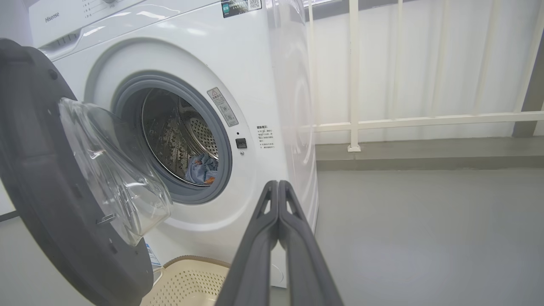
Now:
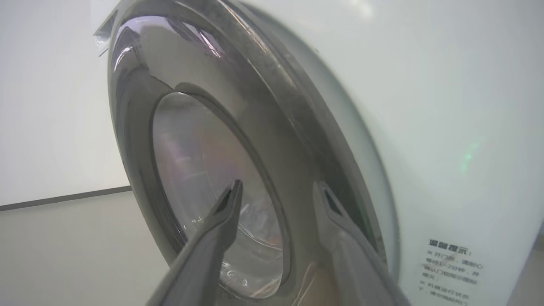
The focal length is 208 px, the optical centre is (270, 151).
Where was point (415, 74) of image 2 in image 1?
[238, 72]
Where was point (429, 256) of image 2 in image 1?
[258, 132]
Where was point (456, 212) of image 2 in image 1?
[260, 114]
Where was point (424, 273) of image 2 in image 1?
[259, 140]
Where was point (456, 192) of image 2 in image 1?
[258, 107]
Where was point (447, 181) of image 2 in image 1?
[255, 105]
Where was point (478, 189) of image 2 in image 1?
[262, 105]
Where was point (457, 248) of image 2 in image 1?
[264, 126]
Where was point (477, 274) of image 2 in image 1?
[271, 133]
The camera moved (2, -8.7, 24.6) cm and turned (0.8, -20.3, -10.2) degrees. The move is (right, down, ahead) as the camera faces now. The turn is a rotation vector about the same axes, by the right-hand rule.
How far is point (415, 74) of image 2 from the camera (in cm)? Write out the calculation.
Same point in image 1: (238, 72)
Lens distortion: small
With the camera's turn undone = (238, 72) rotated by (-0.8, 20.3, 10.2) degrees = (327, 76)
Disparity in x = 327 - 415 = -88 px
Pixels from centre = 327 - 270 = 57 px
Depth = (focal length · move right - pixels from centre · move ahead) / disparity = (208 · 2 - 57 · 24.6) / (-88) = (416 - 1402.2) / (-88) = -986.2 / (-88) = 11.2 cm
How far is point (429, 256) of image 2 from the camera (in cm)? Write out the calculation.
Same point in image 1: (258, 132)
Lens distortion: too large to triangulate
Estimated depth ≈ 12.7 cm
